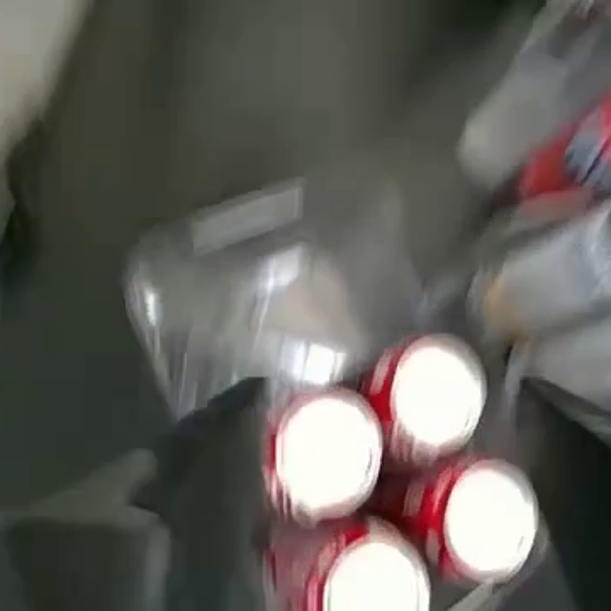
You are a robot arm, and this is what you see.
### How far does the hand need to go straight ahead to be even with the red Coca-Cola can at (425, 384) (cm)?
17.0

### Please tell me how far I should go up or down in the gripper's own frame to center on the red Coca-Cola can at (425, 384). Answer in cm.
down: 8.9

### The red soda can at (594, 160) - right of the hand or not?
yes

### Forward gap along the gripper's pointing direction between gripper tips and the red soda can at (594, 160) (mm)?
309

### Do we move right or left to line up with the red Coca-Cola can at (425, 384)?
right

